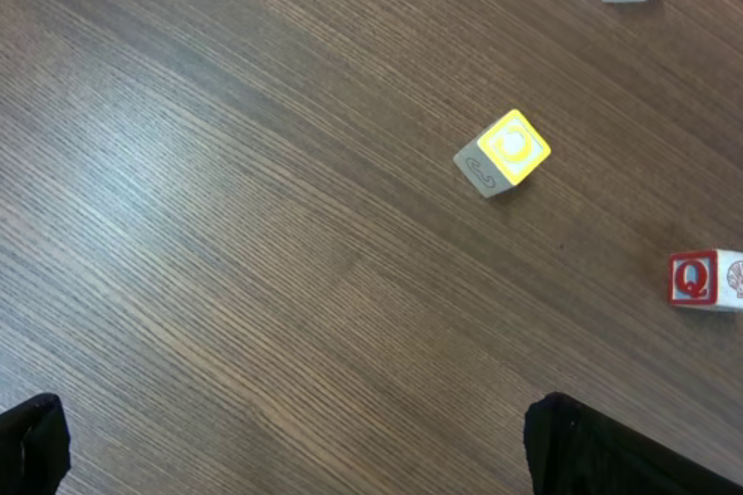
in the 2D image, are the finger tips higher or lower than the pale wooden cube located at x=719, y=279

lower

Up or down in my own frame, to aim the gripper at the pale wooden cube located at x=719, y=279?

down

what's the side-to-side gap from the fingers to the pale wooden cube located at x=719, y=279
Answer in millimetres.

215 millimetres right

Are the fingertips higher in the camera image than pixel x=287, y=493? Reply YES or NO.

YES

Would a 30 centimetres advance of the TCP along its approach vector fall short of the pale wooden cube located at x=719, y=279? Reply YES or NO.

NO

